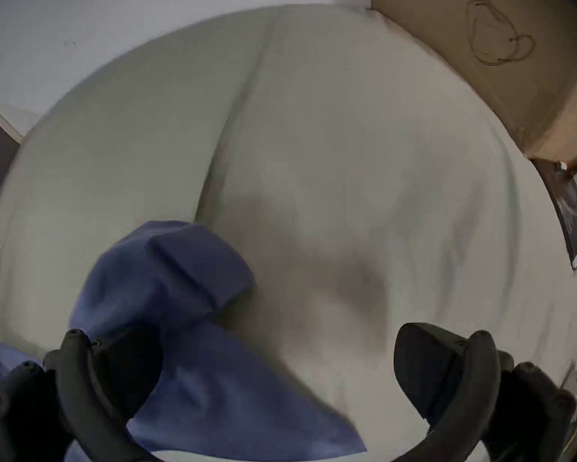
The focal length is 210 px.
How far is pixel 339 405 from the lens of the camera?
89 millimetres

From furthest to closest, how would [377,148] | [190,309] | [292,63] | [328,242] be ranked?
1. [292,63]
2. [377,148]
3. [328,242]
4. [190,309]

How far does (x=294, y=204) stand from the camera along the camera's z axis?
0.432ft

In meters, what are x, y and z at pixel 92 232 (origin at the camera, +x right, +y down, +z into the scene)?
(-0.171, 0.002, 0.133)

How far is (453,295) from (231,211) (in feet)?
0.51

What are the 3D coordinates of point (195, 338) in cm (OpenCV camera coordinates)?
(-4.5, 5.4, 9.0)

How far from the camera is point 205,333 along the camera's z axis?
9.3 centimetres

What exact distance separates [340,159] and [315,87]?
9.6 centimetres

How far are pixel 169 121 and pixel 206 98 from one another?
0.04 meters

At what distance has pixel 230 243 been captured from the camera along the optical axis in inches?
4.93

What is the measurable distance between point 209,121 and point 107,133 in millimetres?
156

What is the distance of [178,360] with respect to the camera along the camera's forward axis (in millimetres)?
82

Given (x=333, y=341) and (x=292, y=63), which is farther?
(x=292, y=63)

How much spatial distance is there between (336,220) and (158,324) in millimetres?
111

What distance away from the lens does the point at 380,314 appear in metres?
0.11

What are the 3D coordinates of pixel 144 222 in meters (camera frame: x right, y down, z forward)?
(-0.107, -0.006, 0.133)

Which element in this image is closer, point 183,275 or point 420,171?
point 183,275

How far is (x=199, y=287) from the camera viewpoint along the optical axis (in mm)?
91

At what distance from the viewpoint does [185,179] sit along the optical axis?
0.14 m

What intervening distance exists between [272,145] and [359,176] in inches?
2.65

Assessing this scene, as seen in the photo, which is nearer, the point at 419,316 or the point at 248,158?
the point at 419,316

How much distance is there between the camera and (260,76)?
18.9 cm

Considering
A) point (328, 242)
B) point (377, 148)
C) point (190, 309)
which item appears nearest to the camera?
point (190, 309)
